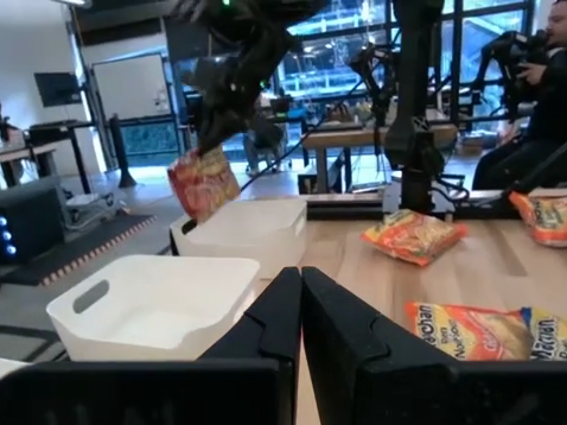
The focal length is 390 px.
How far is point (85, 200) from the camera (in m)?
4.006
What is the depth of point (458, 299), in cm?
46.0
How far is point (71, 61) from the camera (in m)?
4.567
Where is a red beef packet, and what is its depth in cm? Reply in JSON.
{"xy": [201, 176], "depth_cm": 57.0}
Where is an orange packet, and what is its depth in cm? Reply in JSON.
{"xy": [546, 213], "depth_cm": 60.7}
